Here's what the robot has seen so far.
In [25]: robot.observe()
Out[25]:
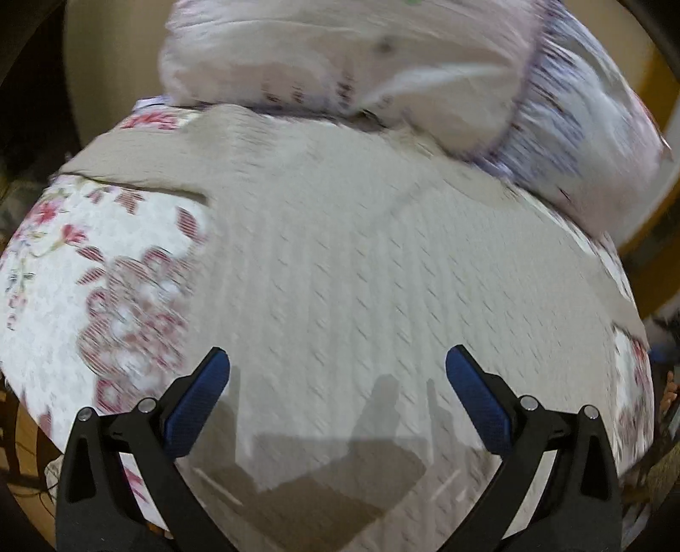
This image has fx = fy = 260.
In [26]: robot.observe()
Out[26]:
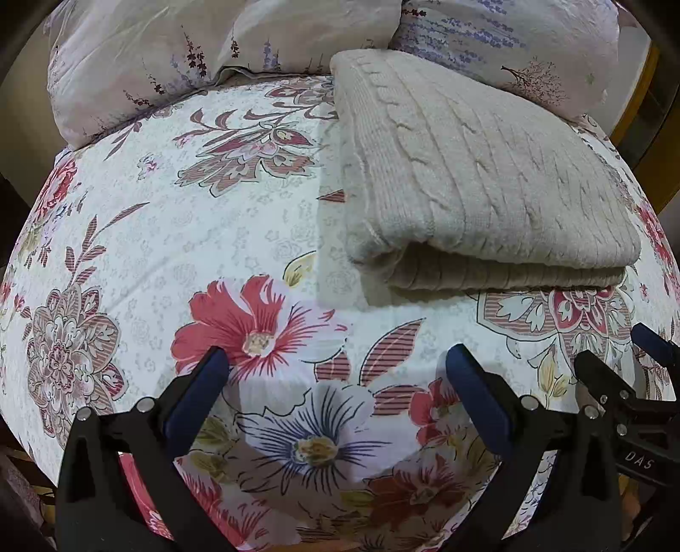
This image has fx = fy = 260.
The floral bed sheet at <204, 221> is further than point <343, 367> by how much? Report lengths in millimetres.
Approx. 31 mm
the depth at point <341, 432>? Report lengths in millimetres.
Approx. 108 mm
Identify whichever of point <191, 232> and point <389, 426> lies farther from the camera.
Point <191, 232>
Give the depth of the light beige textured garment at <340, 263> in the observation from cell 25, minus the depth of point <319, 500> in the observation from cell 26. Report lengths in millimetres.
94 mm
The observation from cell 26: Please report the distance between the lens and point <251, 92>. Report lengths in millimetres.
Approx. 222 mm
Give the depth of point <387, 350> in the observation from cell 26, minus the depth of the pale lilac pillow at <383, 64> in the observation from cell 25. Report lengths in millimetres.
-113 mm
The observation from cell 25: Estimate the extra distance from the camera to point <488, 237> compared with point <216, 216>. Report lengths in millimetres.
Approx. 63 mm
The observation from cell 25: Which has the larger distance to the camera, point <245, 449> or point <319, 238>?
Point <319, 238>
